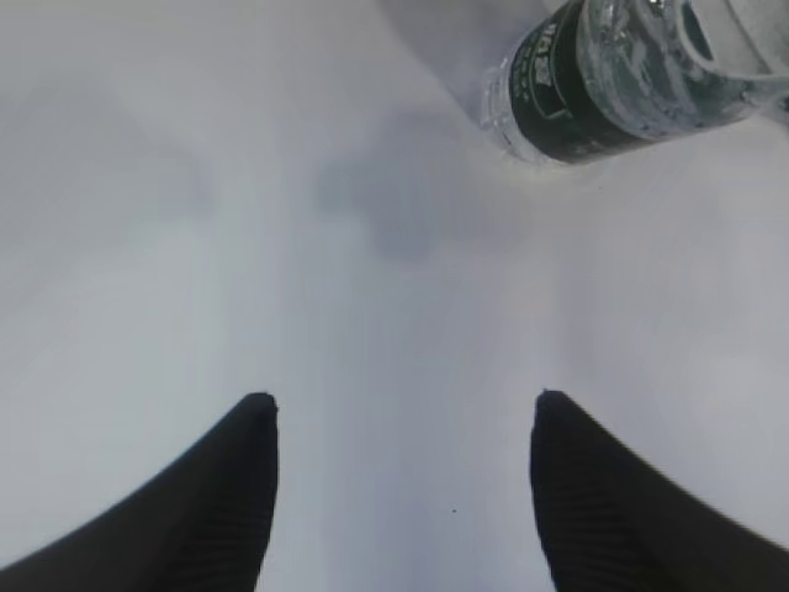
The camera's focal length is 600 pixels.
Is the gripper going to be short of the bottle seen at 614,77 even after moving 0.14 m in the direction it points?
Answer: No.
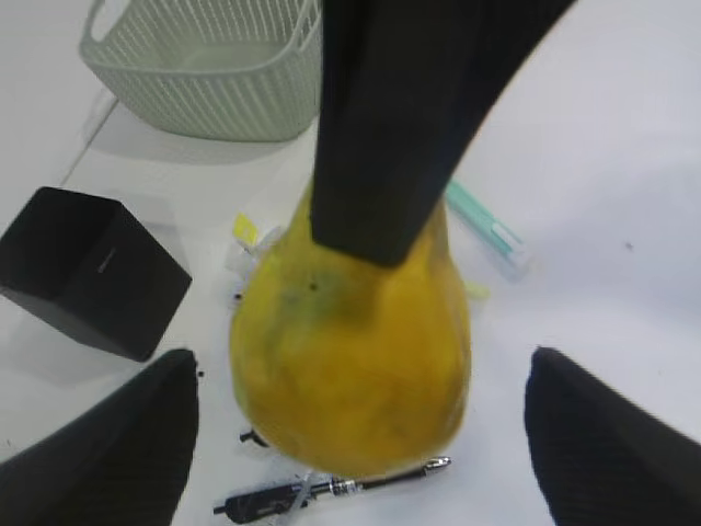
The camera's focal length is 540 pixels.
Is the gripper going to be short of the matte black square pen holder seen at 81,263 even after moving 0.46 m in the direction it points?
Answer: No.
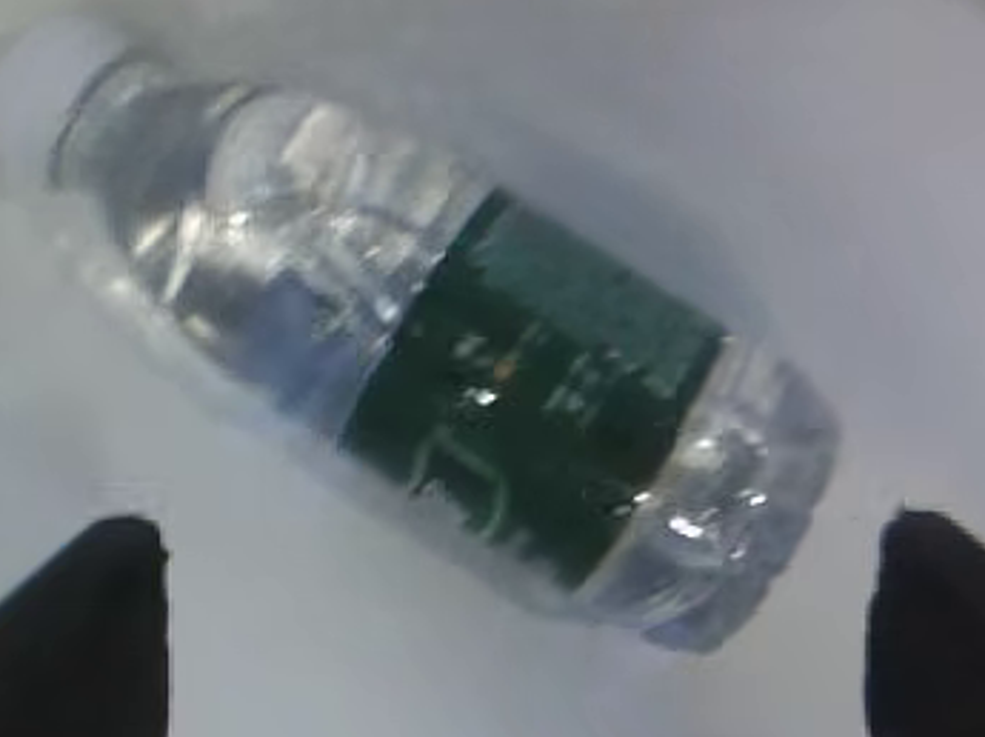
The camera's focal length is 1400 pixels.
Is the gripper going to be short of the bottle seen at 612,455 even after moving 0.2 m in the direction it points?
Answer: No.
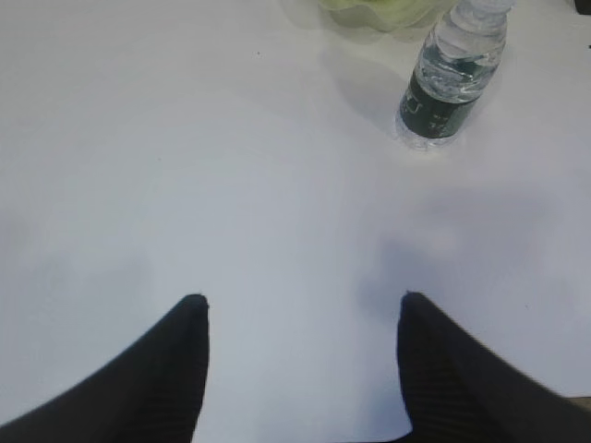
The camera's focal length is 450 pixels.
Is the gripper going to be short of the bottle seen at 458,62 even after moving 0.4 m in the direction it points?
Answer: No.
